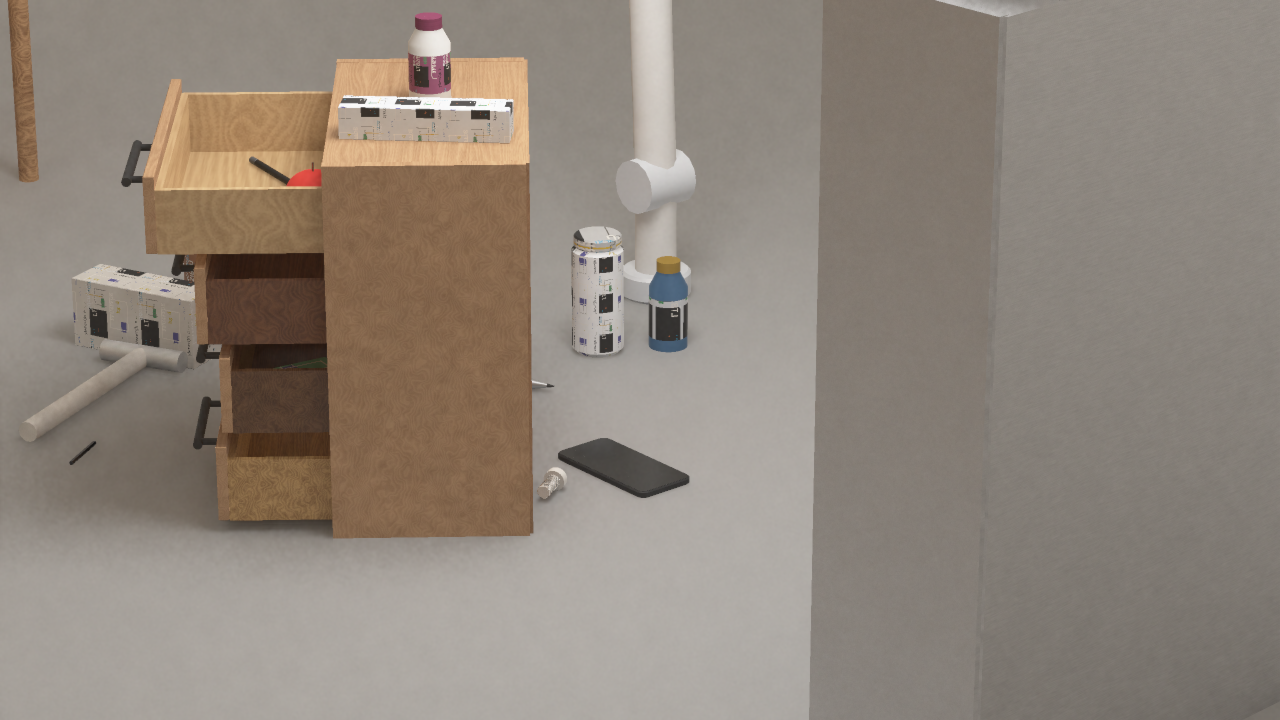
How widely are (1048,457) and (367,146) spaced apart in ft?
3.233

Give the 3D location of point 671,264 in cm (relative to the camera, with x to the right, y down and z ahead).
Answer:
(3.9, -11.8, 452.9)

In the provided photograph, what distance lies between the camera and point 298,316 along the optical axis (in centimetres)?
395.7

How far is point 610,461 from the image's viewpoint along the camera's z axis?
4.212 m

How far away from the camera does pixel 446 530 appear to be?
403.0cm

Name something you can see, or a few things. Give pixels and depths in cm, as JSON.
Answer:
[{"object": "hammer", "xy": [103, 382], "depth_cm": 440.8}, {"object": "bolt", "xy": [552, 482], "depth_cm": 413.0}]

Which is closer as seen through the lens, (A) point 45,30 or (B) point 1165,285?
(B) point 1165,285

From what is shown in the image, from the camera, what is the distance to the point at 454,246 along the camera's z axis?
391.0 cm

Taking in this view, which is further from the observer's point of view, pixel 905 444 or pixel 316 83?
pixel 316 83

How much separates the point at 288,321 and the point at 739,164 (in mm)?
1423

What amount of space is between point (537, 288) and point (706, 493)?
0.707 metres

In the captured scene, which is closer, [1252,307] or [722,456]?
[1252,307]

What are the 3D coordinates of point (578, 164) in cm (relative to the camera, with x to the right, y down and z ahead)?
(-8.8, -28.1, 525.9)

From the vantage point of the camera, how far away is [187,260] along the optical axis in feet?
15.149

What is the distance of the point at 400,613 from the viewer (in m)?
3.848

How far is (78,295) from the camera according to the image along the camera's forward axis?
4553mm

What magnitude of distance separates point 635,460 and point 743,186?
1030 millimetres

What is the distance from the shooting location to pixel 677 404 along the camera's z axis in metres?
4.398
